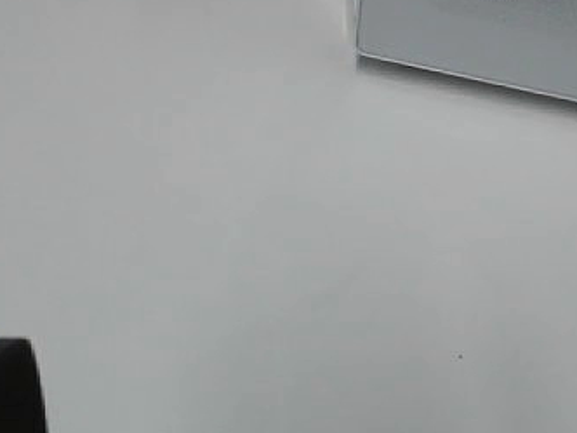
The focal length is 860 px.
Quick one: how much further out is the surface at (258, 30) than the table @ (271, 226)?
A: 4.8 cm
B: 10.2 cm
B: 10.2 cm
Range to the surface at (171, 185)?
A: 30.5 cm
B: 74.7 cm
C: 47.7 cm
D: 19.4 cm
C: 47.7 cm
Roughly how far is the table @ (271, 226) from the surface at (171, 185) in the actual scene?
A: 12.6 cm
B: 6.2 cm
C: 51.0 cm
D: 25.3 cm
B: 6.2 cm
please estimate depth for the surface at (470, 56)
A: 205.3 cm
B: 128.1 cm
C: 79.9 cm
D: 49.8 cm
D: 49.8 cm
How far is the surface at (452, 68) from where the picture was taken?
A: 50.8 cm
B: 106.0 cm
A: 50.8 cm
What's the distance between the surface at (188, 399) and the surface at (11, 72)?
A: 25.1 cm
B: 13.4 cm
A: 25.1 cm
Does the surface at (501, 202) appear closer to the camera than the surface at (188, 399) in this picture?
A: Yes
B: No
B: No
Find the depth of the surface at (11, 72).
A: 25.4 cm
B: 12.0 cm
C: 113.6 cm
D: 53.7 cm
D: 53.7 cm
